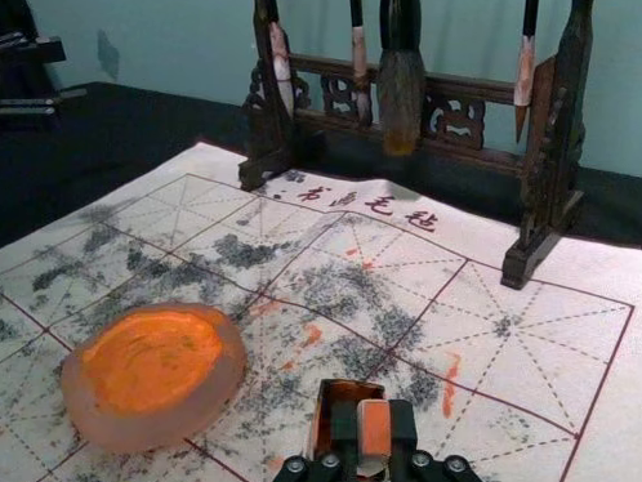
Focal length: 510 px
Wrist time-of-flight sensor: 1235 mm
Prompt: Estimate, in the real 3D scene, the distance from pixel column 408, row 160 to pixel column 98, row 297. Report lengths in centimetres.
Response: around 27.7 centimeters

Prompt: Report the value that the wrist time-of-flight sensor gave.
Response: The wrist time-of-flight sensor gave 1235 mm.

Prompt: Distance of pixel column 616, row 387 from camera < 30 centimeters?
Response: yes

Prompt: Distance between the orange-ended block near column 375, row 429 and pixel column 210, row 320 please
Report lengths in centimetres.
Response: around 16.9 centimeters

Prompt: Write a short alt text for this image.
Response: Brushes hang from a dark carved rack behind a stained, grid-marked calligraphy mat holding a dish of orange paint.

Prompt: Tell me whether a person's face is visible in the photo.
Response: No, there isn't one.

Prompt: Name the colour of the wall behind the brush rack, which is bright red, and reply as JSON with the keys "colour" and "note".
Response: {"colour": "pale blue-green", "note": "The wall is not bright red."}

